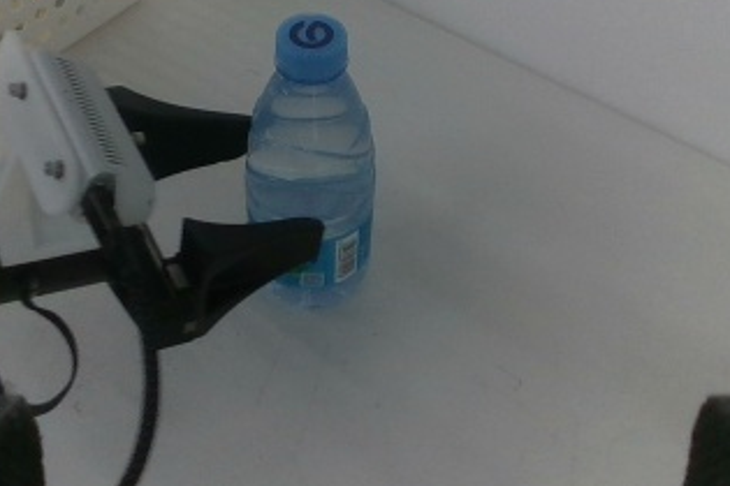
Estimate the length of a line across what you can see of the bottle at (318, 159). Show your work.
Actual size ≈ 6.0 cm
Opposite edges: (246, 159), (374, 159)
Size in the image = 374 - 246 = 128 px
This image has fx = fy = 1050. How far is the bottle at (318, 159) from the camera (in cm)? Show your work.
Distance from the camera = focal length × actual size / size in the image = 1050 × 6.0 / 128 = 49.2 cm
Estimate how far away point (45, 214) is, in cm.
38.8
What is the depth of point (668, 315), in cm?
57.7
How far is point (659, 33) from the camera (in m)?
0.61
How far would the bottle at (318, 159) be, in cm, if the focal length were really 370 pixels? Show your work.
Distance from the camera = focal length × actual size / size in the image = 370 × 6.0 / 128 = 17.3 cm
